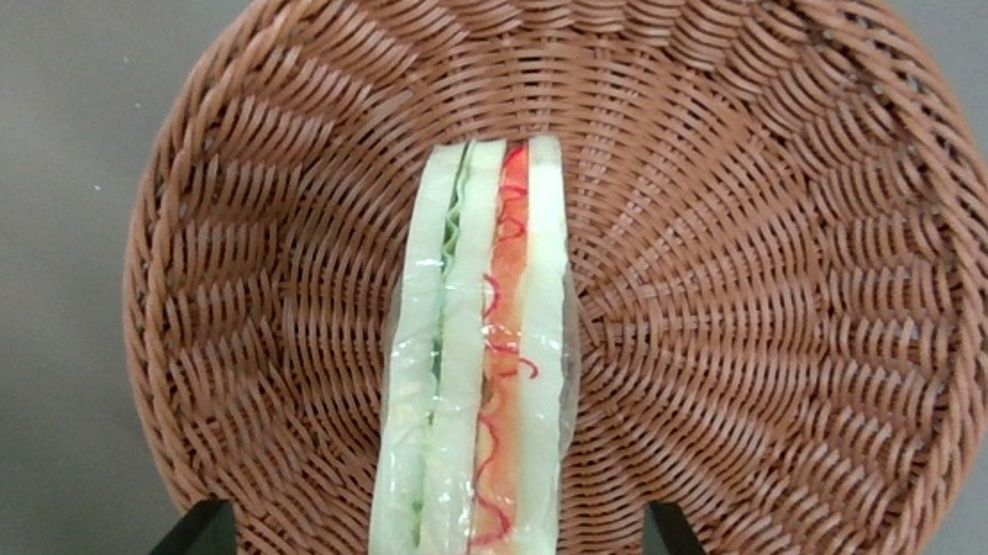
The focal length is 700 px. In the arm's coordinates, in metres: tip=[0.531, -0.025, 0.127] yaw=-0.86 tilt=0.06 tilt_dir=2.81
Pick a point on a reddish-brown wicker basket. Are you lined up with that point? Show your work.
Reddish-brown wicker basket: pixel (760, 211)
Spot straight below the gripper: (451, 483)
Gap right in the image ≈ 0.106 m
Gap up in the image ≈ 0.060 m
Image right, in the arm's axes = (cos(yaw), sin(yaw)) = (cos(-0.86), sin(-0.86)) = (0.652, -0.758)
Image up, in the arm's axes = (-sin(yaw), cos(yaw)) = (0.758, 0.652)
Move = gap right × image right + gap up × image up = 0.106 × (0.652, -0.758) + 0.060 × (0.758, 0.652) = (0.115, -0.041) m
New position = tip + move = (0.531, -0.025) + (0.115, -0.041) = (0.646, -0.066) m
Length of the move = √(0.115² + (-0.041)²) = 0.122 m
Lined up (within 0.02 m)? 0.122 ≥ 0.02, so no
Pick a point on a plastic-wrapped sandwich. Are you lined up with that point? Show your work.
Plastic-wrapped sandwich: pixel (470, 409)
Spot straight below the gripper: (451, 483)
Gap right in the image ≈ 0.004 m
Gap up in the image ≈ 0.014 m
Image right, in the arm's axes = (cos(yaw), sin(yaw)) = (cos(-0.86), sin(-0.86)) = (0.652, -0.758)
Image up, in the arm's axes = (-sin(yaw), cos(yaw)) = (0.758, 0.652)
Move = gap right × image right + gap up × image up = 0.004 × (0.652, -0.758) + 0.014 × (0.758, 0.652) = (0.013, 0.006) m
New position = tip + move = (0.531, -0.025) + (0.013, 0.006) = (0.544, -0.019) m
Length of the move = √(0.013² + 0.006²) = 0.014 m
Lined up (within 0.02 m)? 0.014 < 0.02, so yes
